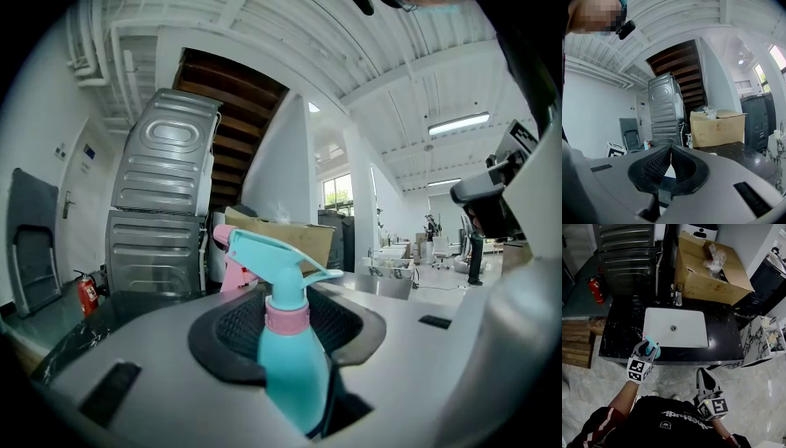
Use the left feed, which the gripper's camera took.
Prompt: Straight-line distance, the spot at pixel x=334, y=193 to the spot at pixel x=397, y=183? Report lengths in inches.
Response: Roughly 97.1 inches.

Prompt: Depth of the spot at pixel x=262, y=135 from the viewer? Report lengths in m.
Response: 1.606 metres from the camera.

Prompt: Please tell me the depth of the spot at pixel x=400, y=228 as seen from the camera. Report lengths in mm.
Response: Around 4815 millimetres.

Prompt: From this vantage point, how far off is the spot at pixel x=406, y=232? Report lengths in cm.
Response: Looks like 458.2 centimetres.

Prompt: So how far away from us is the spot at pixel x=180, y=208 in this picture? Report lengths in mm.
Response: It's about 579 millimetres away.

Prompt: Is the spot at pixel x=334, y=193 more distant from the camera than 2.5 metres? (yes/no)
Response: Yes.

